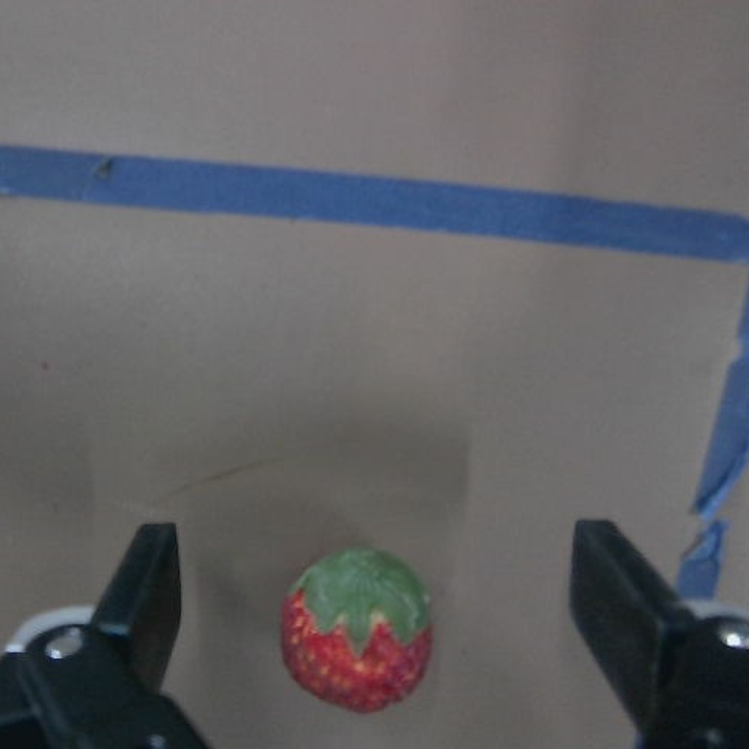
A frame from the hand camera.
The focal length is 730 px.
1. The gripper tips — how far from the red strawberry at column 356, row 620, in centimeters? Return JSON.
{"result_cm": 1.8}
